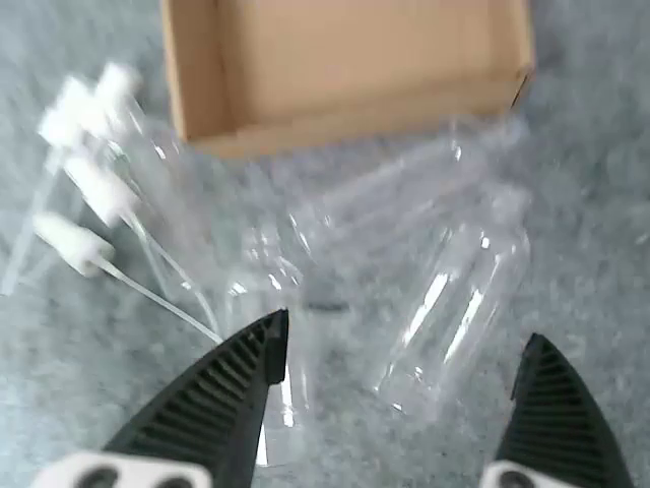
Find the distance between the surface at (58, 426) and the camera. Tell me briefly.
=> 288 millimetres, roughly.
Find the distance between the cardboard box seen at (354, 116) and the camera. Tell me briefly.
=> 222 millimetres, roughly.
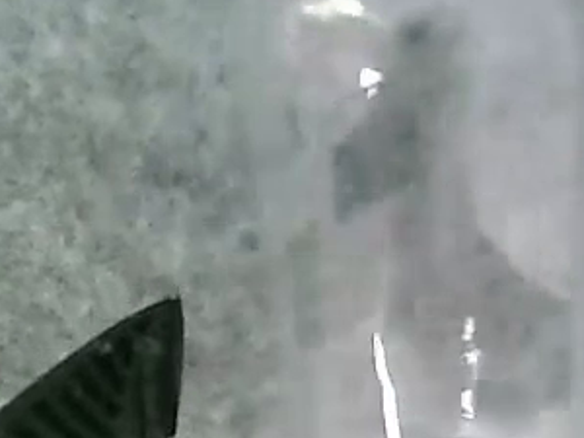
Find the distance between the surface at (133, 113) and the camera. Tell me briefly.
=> 122 millimetres, roughly.
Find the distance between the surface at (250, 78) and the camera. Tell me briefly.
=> 121 millimetres, roughly.
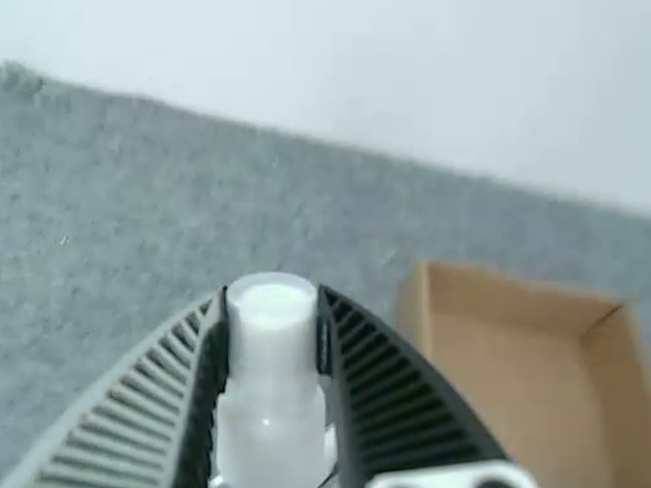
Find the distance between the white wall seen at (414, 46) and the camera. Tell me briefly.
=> 447 millimetres, roughly.
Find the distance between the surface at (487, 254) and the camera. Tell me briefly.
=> 491 millimetres, roughly.
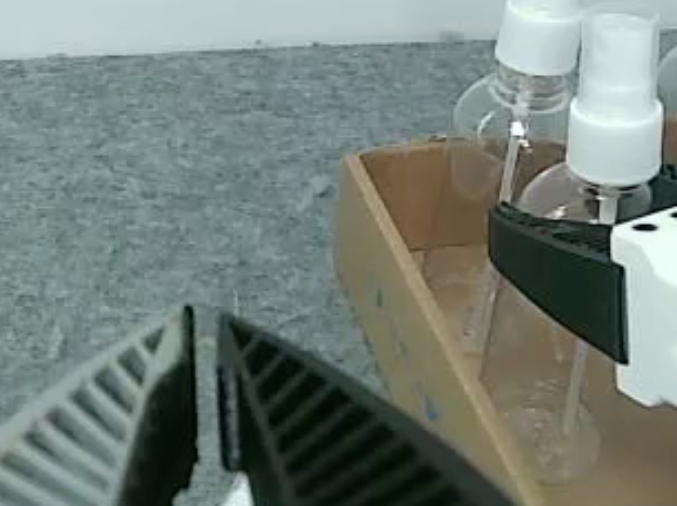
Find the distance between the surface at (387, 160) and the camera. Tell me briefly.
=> 353 millimetres, roughly.
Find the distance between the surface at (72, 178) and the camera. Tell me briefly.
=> 408 millimetres, roughly.
